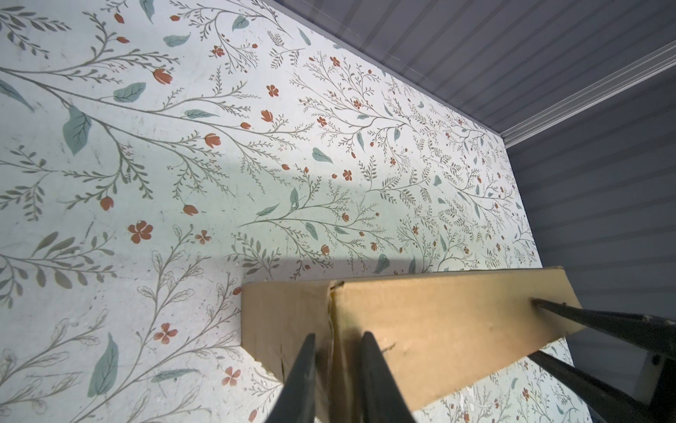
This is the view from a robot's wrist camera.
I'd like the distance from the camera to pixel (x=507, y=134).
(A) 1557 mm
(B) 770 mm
B
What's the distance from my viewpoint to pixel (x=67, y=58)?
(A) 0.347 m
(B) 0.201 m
B
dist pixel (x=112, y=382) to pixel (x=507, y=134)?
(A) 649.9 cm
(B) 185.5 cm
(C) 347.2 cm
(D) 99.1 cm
D
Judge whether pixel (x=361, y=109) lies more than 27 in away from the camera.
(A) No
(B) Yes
A
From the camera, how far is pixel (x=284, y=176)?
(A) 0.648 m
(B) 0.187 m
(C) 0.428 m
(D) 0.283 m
D
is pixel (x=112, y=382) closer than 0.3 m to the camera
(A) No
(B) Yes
B
